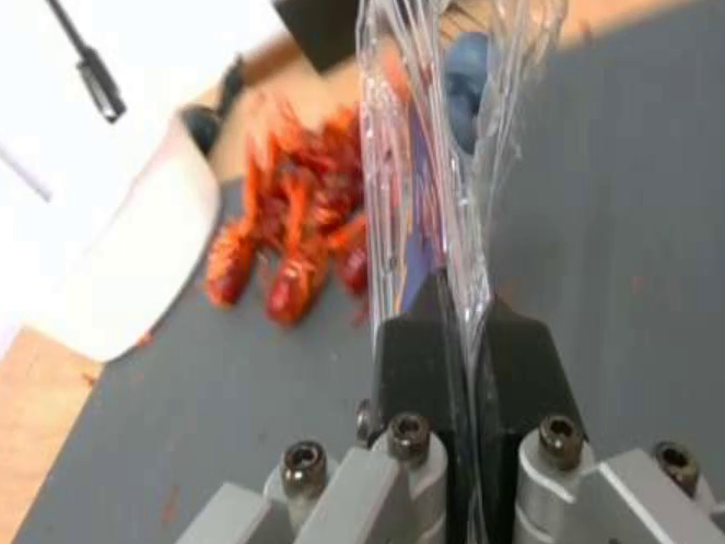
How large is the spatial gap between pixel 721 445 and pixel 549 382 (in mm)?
124

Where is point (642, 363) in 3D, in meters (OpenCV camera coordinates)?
(0.119, 0.029, 0.215)

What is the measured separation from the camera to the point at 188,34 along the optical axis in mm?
764

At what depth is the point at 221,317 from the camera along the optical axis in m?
0.459

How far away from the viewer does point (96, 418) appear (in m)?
0.510

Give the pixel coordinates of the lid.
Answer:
[405, 89]

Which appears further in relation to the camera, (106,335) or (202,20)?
(202,20)

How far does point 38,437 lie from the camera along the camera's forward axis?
57.7 centimetres

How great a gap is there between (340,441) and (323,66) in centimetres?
36.8

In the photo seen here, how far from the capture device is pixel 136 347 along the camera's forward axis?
1.743 ft

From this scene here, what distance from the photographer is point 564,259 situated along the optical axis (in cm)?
26.6

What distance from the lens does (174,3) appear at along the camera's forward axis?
2.465 ft

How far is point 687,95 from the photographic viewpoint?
267 mm

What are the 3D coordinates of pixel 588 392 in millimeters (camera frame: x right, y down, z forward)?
(99, 40, 224)

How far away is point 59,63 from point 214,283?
640 millimetres

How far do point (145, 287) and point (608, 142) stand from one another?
0.404 m

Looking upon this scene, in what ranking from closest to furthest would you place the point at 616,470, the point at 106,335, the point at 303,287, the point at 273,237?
the point at 616,470
the point at 303,287
the point at 273,237
the point at 106,335

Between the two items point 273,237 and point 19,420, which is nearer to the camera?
point 273,237
